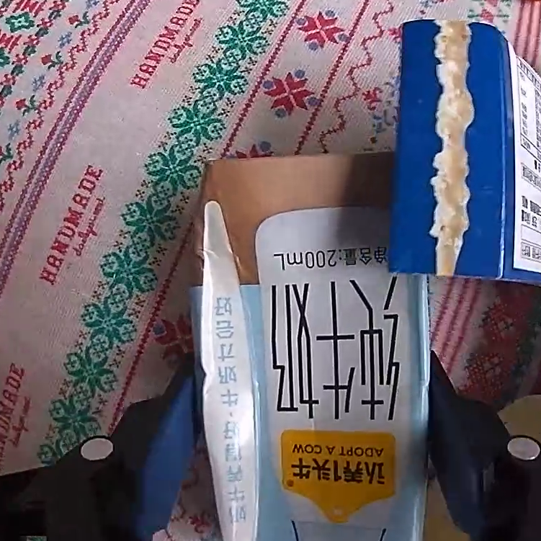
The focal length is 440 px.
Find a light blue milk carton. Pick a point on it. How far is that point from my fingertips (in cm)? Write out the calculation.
Where the fingertips would meet: at (309, 369), depth ≈ 13.1 cm
Light blue milk carton: at (335, 446), depth ≈ 9.4 cm
Forward = object depth - fingertip depth = 9.4 - 13.1 = -3.7 cm
Right of the fingertips ≈ 0.6 cm
Down from the fingertips ≈ 0.9 cm
Distance = sqrt(forward^2 + right^2 + down^2) = sqrt((-3.7)^2 + 0.6^2 + 0.9^2) = 3.9 cm
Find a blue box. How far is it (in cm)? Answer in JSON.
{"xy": [459, 146], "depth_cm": 8.6}
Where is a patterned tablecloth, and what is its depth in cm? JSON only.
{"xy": [31, 80], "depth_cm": 13.1}
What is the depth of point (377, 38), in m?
0.146
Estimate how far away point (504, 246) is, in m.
0.083
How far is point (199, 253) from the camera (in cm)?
9.9
